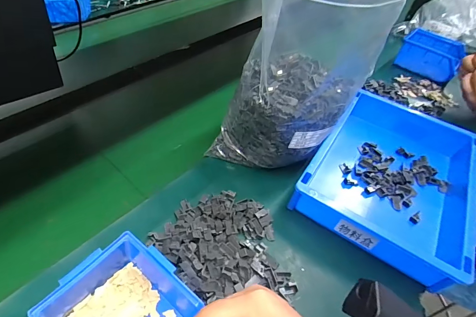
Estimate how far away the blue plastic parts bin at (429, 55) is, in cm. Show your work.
Edge pixels: (402, 43), (458, 66)
True size ≈ 16.0 cm
Size in the image = √((458 - 402)² + (66 - 43)²) = 61 px
Focal length ≈ 300 px
Distance = focal length × true size / size in the image = 300 × 16.0 / 61 = 78.7 cm
